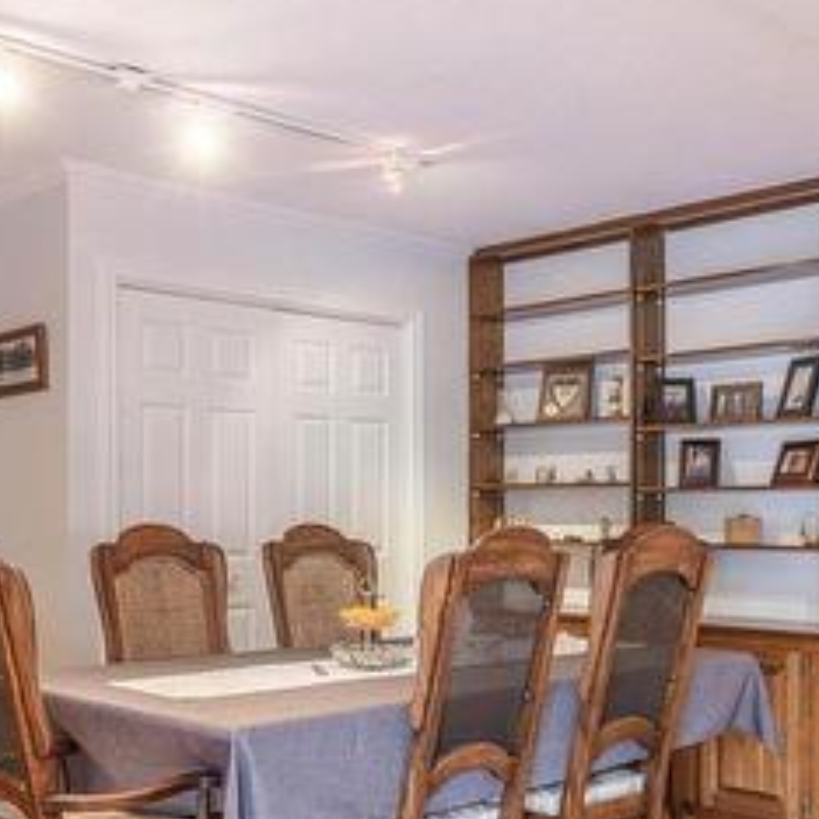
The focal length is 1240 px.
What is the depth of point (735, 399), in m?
4.961
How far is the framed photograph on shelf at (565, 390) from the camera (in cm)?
559.4
